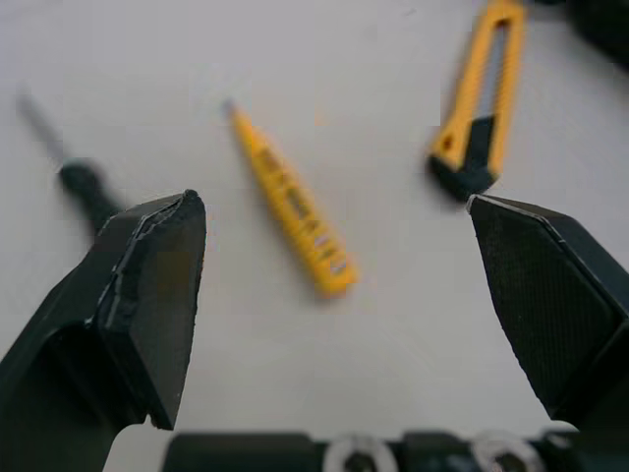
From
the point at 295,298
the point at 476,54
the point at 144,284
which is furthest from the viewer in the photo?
the point at 476,54

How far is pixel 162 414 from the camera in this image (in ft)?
0.213

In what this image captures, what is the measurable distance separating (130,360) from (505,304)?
0.073m

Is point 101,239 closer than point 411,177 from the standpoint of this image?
Yes

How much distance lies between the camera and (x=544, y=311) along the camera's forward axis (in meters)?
0.068

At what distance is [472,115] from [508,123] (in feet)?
0.073

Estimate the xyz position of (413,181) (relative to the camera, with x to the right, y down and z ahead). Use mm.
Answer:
(52, -29, 207)

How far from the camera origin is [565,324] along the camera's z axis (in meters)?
0.063

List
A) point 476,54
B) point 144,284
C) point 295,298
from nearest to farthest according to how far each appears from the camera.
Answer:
point 144,284
point 295,298
point 476,54

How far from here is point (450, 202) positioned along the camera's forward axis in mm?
198

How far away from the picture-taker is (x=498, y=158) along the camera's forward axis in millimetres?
206

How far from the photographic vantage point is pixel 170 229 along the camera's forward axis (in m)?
0.071

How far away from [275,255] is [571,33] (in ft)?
0.759

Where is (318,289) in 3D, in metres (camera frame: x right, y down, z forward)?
(0.002, 0.025, 0.175)

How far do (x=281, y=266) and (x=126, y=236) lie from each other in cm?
11.9

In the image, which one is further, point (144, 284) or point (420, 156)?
point (420, 156)

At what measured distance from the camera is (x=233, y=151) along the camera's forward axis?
221 mm

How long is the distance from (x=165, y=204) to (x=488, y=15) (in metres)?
0.262

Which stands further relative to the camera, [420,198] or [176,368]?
[420,198]

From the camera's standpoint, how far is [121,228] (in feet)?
0.221

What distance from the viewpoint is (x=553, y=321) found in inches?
2.60

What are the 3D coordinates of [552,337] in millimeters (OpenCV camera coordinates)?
(41, 18, 67)
